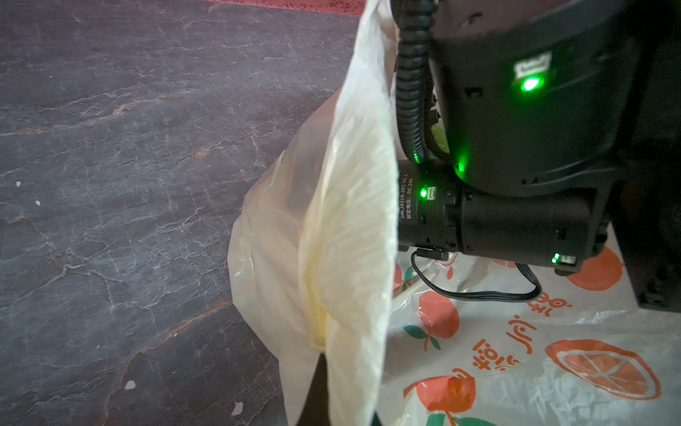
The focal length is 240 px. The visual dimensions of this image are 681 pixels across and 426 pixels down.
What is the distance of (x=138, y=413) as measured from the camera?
17.0 centimetres

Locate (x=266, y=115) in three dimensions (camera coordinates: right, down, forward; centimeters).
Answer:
(-10.0, -12.6, 33.6)

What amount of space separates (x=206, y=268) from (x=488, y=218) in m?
0.230

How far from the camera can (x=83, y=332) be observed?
18.5 centimetres

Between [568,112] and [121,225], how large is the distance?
0.317 meters

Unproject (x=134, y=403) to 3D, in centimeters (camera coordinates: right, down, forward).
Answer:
(-14.7, 13.0, 17.2)

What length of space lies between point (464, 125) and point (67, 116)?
400 mm

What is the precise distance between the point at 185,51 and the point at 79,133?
0.605ft

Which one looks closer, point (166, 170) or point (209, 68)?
point (166, 170)

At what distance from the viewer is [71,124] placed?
0.265 meters

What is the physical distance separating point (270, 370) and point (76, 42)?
467 millimetres

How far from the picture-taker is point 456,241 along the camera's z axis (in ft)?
0.436

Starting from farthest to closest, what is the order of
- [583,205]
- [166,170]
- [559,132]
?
1. [166,170]
2. [583,205]
3. [559,132]

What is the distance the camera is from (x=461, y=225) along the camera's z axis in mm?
127

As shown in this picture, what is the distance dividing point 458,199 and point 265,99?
317 mm

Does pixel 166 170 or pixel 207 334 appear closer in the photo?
pixel 207 334

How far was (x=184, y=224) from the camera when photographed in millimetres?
241

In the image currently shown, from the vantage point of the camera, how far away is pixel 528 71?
0.063 metres

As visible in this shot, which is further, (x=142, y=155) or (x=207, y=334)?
(x=142, y=155)

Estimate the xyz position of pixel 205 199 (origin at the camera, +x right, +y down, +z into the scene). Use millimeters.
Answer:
(-142, -12, 257)

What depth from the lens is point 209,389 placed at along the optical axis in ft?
0.606

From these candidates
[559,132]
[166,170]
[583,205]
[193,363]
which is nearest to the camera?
[559,132]

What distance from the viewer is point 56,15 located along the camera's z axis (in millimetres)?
339
